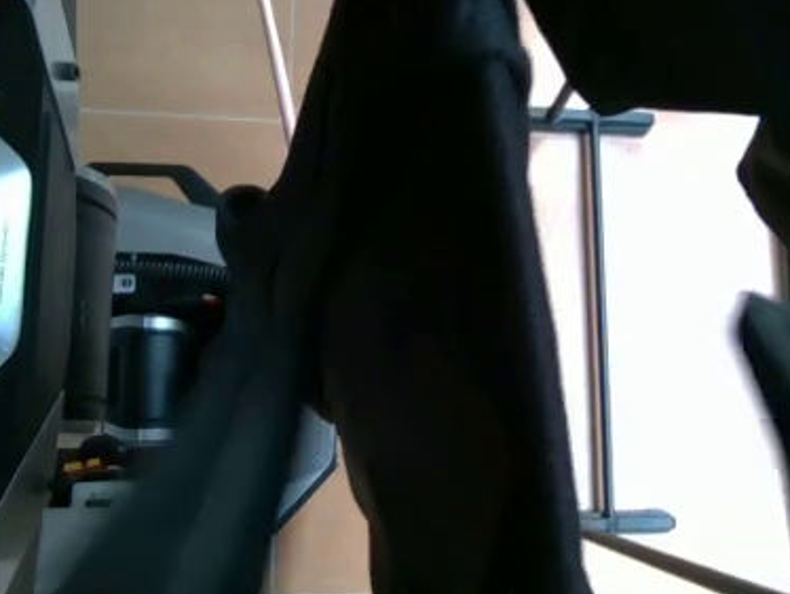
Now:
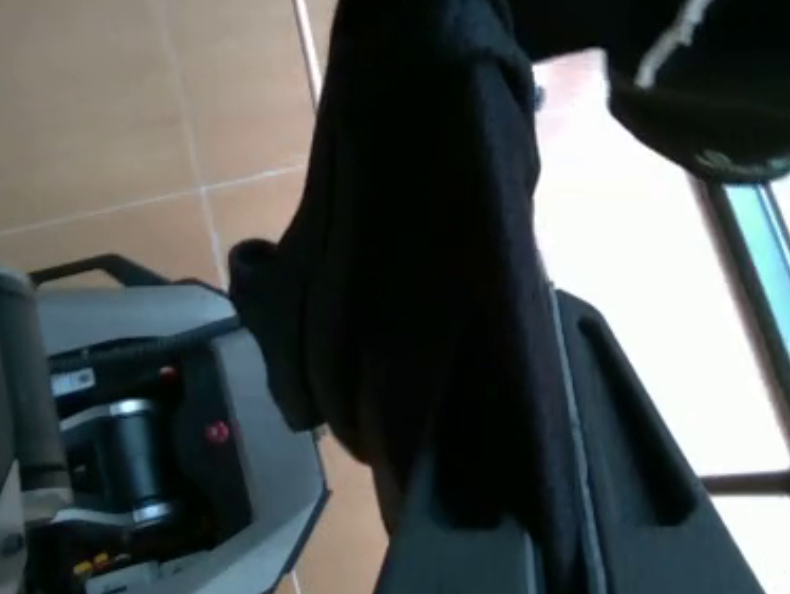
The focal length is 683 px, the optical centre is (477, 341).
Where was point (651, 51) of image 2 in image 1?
out of view
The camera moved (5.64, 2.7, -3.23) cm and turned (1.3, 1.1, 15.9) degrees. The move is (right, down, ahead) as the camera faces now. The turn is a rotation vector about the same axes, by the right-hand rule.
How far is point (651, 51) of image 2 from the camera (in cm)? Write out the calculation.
Match in image 1: out of view, so can't triangulate
Estimated depth ≈ 47.4 cm
